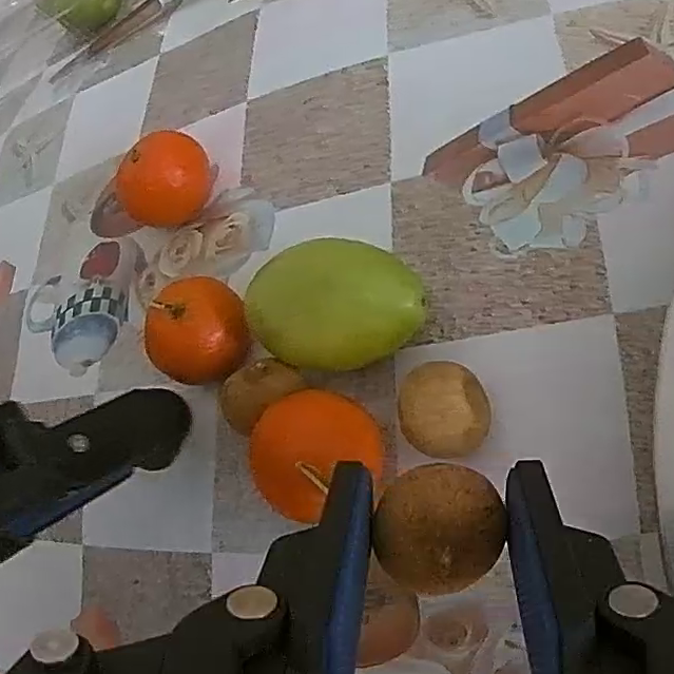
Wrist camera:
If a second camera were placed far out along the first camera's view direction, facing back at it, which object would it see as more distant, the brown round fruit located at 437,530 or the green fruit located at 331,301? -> The brown round fruit.
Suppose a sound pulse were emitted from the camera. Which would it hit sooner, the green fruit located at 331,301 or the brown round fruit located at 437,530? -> The brown round fruit.
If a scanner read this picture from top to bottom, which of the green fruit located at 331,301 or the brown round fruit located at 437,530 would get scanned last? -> The brown round fruit.
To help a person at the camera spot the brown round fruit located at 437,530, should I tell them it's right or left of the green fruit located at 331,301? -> Right.
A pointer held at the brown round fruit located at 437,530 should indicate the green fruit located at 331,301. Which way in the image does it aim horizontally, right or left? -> Left.
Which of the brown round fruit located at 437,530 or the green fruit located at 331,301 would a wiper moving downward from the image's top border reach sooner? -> The green fruit.
